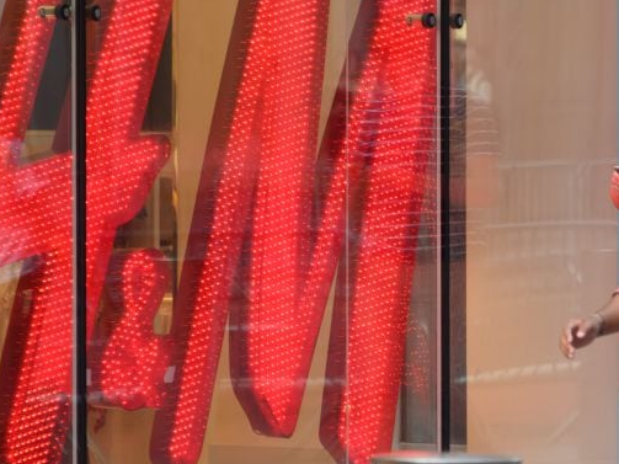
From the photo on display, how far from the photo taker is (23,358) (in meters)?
17.9

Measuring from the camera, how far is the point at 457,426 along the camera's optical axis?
19817mm

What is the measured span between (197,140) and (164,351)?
90 cm

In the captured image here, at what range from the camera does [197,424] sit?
1872 centimetres

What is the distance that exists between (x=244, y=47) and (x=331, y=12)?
1.80ft

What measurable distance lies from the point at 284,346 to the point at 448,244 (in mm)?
988

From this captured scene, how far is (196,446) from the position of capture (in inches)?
736

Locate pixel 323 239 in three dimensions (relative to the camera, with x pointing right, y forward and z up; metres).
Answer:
(0.06, 19.21, -0.03)

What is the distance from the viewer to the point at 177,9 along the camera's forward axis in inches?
733

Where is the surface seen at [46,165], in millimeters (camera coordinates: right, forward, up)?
(-1060, 17921, 268)

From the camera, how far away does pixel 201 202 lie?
61.3 feet

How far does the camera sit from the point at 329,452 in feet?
63.4

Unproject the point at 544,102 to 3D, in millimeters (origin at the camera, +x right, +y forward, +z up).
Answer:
(1080, 20403, 594)

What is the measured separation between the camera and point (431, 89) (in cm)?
1957

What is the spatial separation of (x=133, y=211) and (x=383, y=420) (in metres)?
1.81

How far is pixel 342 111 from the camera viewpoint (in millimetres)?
19284

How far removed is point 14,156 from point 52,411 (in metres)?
1.04

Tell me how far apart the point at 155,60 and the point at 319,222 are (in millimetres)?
1151
